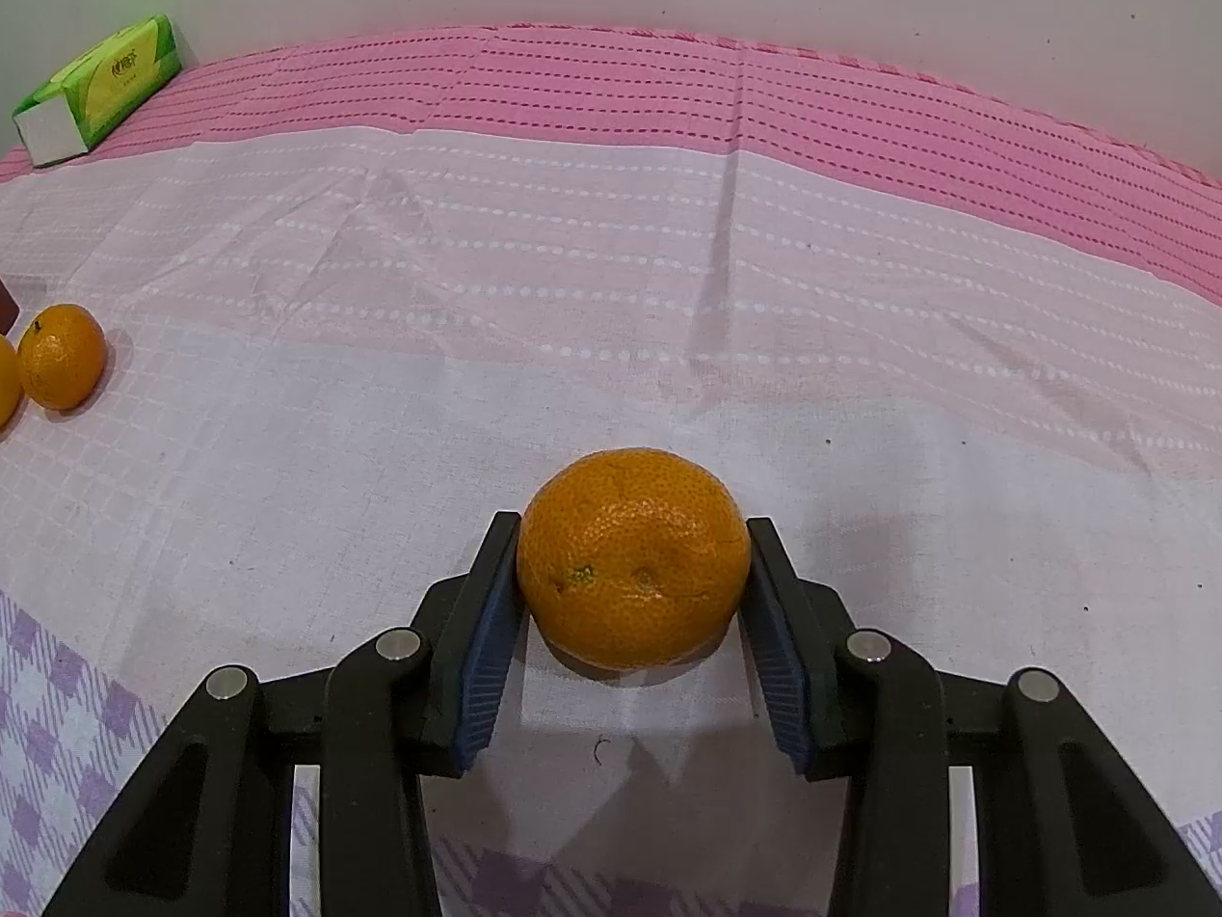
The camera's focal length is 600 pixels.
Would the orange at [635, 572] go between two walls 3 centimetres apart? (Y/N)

N

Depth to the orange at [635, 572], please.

3.7 inches

